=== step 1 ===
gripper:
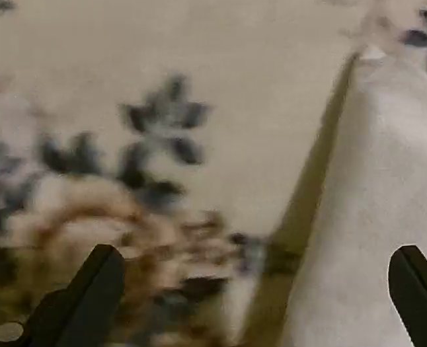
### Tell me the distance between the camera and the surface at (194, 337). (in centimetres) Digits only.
19

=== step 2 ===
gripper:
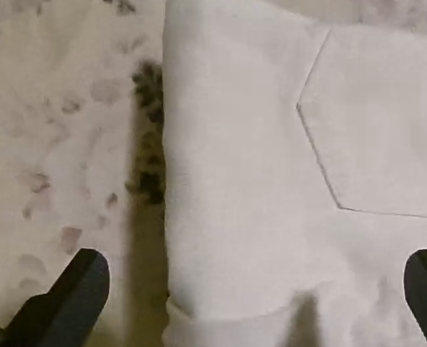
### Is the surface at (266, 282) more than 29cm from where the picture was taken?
No.

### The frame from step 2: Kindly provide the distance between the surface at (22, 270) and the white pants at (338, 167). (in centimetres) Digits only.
25

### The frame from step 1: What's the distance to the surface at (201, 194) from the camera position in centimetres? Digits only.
20

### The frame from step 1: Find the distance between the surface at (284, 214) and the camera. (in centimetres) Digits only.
20

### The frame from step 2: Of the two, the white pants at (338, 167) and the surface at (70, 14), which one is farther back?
surface at (70, 14)

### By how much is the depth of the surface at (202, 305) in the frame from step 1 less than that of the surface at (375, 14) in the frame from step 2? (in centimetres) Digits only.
16

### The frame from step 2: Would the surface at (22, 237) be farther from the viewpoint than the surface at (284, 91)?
Yes.

